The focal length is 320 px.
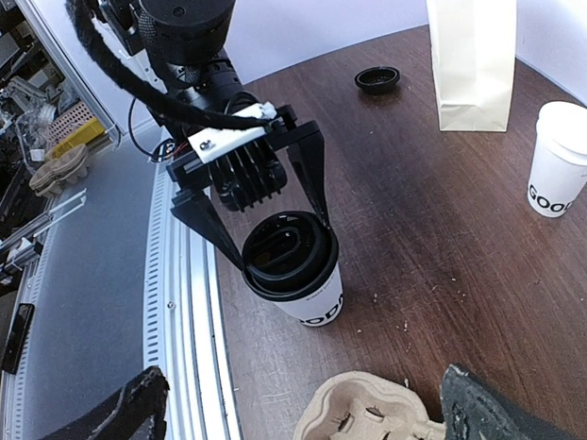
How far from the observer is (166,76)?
0.713 feet

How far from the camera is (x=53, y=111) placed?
2.712 ft

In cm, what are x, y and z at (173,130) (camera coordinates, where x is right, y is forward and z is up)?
(-25.1, 61.8, 18.5)

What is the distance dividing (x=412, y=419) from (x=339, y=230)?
247 mm

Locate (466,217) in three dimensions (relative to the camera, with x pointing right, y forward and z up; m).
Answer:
(0.216, 0.360, 0.003)

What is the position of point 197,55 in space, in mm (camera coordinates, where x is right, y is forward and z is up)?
(-62, 183, 106)

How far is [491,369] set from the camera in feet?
0.827

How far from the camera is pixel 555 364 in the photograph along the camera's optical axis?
22.5 cm

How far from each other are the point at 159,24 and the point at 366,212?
334mm

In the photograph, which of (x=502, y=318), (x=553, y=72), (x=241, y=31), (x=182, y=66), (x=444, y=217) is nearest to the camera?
(x=182, y=66)

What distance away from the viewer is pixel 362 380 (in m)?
0.254

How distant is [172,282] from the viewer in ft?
1.442

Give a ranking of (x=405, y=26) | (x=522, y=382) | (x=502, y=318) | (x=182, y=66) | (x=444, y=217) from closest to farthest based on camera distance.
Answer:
(x=182, y=66) → (x=522, y=382) → (x=502, y=318) → (x=444, y=217) → (x=405, y=26)

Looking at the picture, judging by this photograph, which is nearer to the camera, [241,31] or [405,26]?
[241,31]

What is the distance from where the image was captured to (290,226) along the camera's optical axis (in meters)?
0.275

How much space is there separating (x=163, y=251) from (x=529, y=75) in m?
0.770

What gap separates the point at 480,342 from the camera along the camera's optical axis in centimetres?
27.2

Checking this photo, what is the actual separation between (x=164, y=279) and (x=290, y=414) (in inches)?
10.63

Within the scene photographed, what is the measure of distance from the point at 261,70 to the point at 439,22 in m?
0.524

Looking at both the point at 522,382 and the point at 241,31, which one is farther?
the point at 241,31

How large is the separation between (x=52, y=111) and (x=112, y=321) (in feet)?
2.759

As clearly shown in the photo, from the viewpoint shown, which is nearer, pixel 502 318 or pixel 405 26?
pixel 502 318

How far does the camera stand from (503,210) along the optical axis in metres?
0.348
